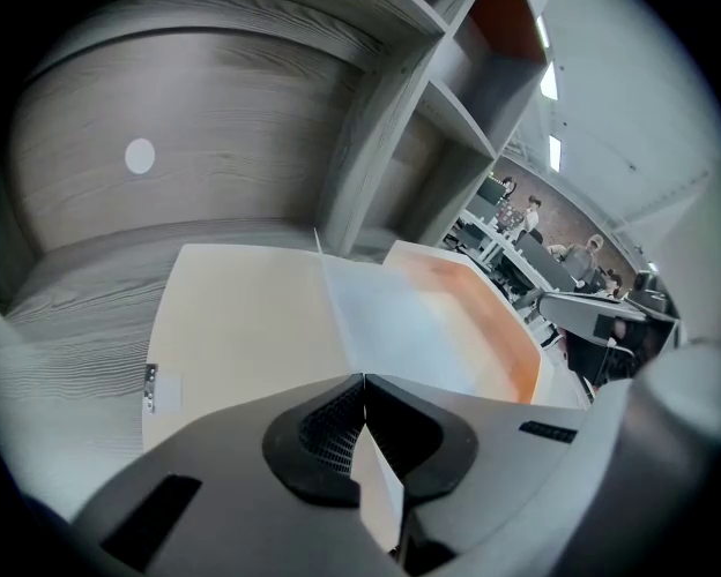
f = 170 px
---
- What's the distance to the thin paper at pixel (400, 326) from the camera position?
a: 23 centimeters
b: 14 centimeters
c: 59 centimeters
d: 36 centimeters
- a
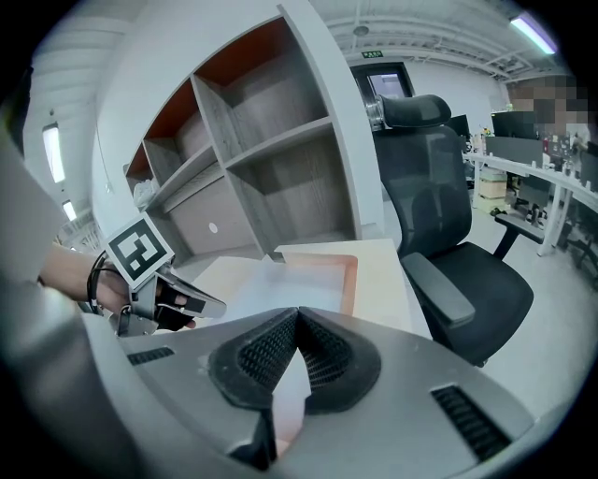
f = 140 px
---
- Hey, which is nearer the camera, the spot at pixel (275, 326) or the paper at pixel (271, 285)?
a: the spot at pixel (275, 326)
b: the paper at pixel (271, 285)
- a
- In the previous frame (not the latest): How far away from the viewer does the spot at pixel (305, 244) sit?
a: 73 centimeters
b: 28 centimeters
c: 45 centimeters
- b
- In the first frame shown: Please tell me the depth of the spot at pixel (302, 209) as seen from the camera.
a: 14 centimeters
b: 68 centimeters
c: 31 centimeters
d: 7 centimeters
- c
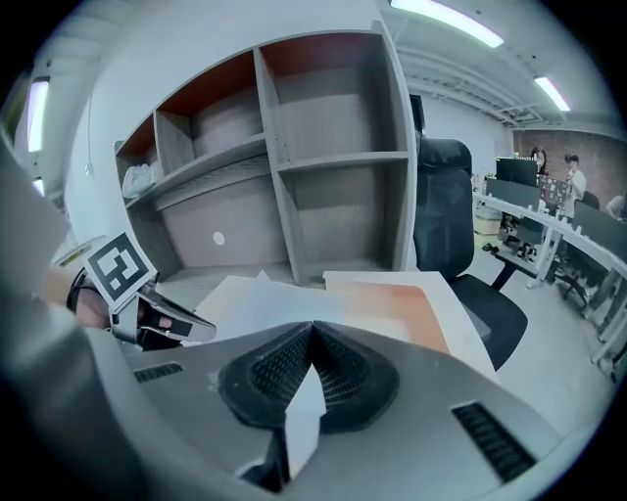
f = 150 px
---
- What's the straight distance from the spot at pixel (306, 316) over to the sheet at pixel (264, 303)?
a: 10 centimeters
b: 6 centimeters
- a
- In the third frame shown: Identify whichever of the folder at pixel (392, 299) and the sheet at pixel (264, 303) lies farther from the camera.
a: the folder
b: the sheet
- b
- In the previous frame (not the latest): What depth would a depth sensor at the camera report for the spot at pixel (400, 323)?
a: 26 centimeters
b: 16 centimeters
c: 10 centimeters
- c
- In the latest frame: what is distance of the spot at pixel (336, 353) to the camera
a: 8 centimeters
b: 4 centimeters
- a
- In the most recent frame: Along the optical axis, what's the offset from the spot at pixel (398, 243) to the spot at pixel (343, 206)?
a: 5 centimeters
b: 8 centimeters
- b
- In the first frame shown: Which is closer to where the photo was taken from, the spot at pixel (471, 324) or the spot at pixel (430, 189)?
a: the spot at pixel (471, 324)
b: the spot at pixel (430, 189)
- a
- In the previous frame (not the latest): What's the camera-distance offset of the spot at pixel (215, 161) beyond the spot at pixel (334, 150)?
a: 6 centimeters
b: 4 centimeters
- a
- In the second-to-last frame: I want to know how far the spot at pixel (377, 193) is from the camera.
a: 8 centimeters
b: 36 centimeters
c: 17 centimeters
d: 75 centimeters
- b
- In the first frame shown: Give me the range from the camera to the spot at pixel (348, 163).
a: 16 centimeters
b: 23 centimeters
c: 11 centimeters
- b
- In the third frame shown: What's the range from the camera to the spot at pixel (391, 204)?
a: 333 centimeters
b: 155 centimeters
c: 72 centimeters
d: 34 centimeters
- d
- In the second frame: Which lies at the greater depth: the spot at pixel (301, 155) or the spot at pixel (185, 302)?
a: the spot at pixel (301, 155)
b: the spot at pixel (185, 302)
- a
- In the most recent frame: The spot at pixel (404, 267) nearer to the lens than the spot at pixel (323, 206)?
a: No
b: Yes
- b
